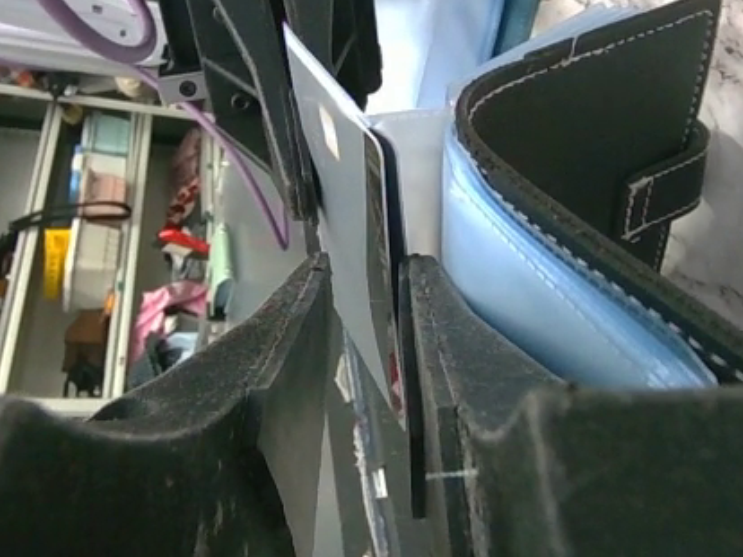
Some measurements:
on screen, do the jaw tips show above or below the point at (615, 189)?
Below.
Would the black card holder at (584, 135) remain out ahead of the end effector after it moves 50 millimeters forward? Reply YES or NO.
NO.
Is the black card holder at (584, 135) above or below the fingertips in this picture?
Above.
